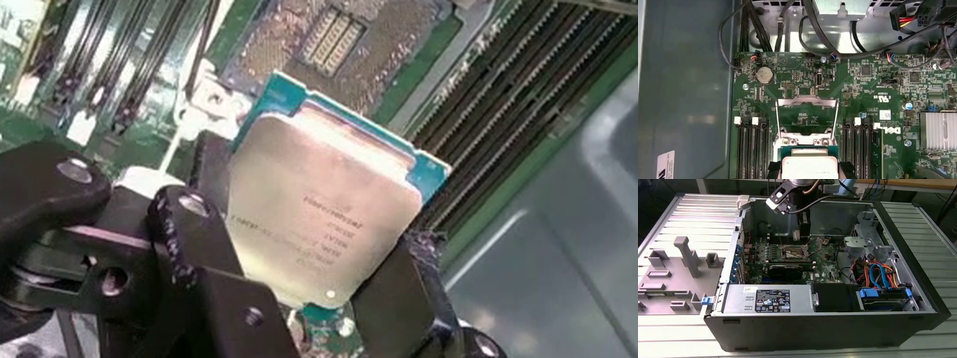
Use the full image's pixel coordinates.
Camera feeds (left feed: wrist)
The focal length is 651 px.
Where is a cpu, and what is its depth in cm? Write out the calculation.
Pixel: (322, 207)
Edges: (232, 157), (393, 248)
Apparent size = √((393 − 232)² + (248 − 157)²) = 185 px
Real size ≈ 4.2 cm
Distance = focal length × real size / apparent size = 651 × 4.2 / 185 = 14.8 cm
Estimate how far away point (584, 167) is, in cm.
21.8
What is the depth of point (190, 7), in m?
0.200
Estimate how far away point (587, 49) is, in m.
0.207
